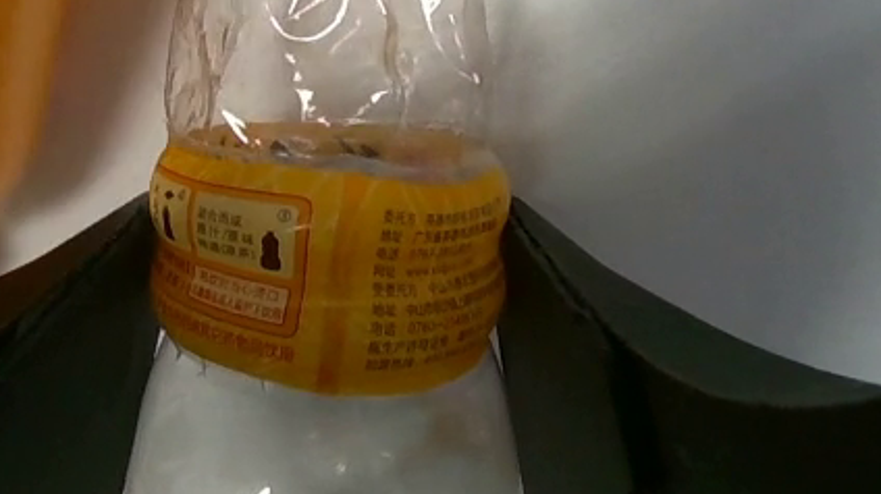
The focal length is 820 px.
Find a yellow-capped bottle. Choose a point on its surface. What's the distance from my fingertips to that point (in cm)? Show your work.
Where the fingertips would meet: at (331, 217), depth ≈ 14.9 cm
Yellow-capped bottle: at (327, 465), depth ≈ 11.0 cm
Forward = object depth - fingertip depth = 11.0 - 14.9 = -3.9 cm
Right of the fingertips ≈ 0.1 cm
Down from the fingertips ≈ 3.0 cm
Distance = √(forward² + right² + down²) = √((-3.9)² + 0.1² + 3.0²) = 4.9 cm
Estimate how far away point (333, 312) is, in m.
0.10
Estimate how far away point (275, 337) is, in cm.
10.4
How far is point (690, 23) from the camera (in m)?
0.14
